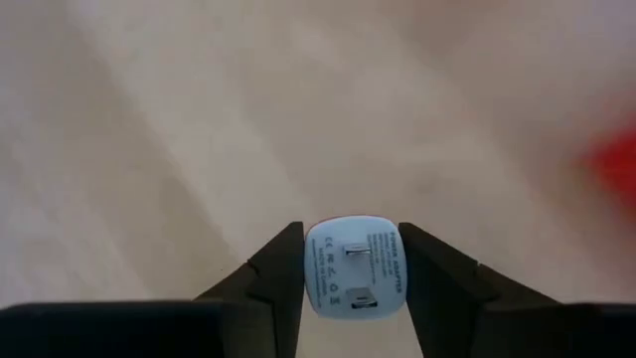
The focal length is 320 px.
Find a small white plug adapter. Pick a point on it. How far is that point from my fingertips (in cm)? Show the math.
Where the fingertips would meet: pixel (351, 236), depth ≈ 10.9 cm
Small white plug adapter: pixel (354, 268), depth ≈ 9.2 cm
Ahead = object depth − fingertip depth = 9.2 − 10.9 = -1.7 cm
Right of the fingertips ≈ -0.1 cm
Down from the fingertips ≈ 0.6 cm
Straight-line distance = √(ahead² + right² + down²) = √((-1.7)² + (-0.1)² + 0.6²) = 1.8 cm
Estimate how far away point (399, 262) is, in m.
0.092
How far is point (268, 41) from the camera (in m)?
0.182
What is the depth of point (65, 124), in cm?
18.1
